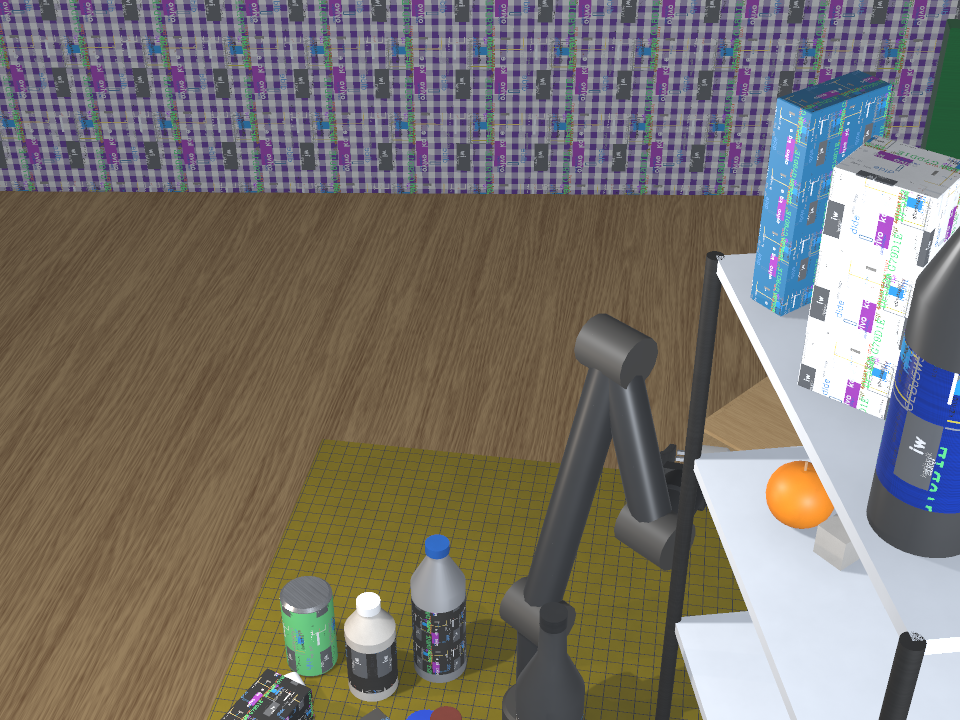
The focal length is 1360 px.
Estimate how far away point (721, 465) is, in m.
1.355
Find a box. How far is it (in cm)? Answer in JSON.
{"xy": [804, 179], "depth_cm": 107.9}
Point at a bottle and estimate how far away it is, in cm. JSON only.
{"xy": [438, 614], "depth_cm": 167.4}
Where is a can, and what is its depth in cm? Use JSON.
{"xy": [309, 625], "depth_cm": 169.6}
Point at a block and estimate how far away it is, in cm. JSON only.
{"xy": [834, 543], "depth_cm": 122.5}
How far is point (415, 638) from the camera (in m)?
1.723
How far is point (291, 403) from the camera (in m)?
3.670
